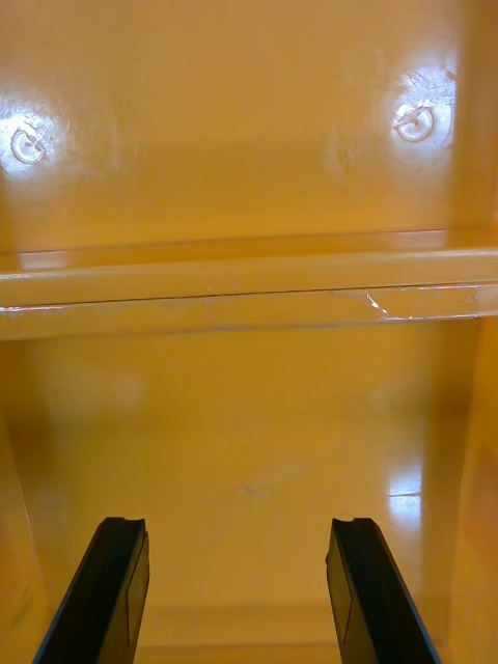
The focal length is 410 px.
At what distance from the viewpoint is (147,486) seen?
0.277m

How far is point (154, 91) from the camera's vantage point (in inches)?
8.35

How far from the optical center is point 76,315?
0.582ft

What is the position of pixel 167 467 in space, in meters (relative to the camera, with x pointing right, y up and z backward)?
(-0.048, -0.090, -0.273)

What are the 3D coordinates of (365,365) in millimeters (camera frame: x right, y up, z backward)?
(77, -21, -252)

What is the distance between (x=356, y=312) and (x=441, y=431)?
0.449ft

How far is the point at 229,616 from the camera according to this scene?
30.6 cm

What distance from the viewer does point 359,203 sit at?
0.226 meters

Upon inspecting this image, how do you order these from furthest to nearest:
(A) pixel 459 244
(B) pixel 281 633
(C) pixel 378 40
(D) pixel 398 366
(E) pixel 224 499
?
(B) pixel 281 633 > (E) pixel 224 499 > (D) pixel 398 366 > (C) pixel 378 40 > (A) pixel 459 244

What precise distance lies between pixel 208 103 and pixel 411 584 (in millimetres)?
346

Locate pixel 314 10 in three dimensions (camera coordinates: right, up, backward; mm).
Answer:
(37, 160, -201)

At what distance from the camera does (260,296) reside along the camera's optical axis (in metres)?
0.176

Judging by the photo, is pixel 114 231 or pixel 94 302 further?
pixel 114 231

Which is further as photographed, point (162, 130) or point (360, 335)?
point (360, 335)

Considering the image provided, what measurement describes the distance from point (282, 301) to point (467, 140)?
0.465 ft

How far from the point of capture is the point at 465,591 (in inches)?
11.19

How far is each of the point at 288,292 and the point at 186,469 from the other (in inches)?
6.16

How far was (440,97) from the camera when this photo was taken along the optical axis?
0.211 m

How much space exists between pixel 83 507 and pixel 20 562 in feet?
0.188

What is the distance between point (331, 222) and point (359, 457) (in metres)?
0.151

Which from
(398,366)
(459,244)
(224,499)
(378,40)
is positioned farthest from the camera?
(224,499)

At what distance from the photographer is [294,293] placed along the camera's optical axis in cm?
17.6
